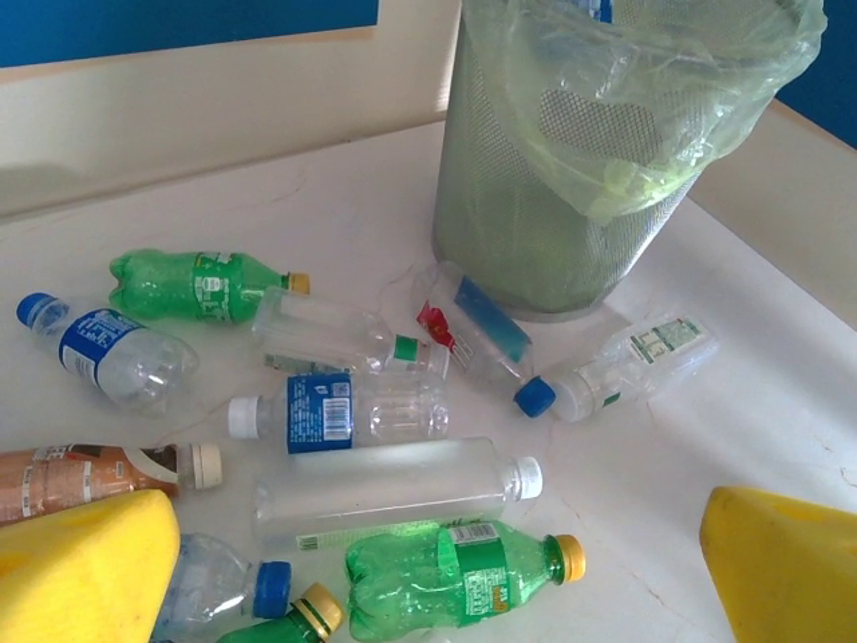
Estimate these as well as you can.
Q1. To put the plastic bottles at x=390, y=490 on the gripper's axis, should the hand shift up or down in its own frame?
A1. down

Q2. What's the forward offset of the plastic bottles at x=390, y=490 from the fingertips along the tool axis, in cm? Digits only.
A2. 19.7

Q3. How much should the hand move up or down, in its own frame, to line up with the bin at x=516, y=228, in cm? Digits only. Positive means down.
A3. 5.1

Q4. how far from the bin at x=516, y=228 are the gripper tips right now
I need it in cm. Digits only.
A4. 37.9

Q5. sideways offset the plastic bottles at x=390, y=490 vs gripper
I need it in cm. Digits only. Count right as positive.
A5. -2.9

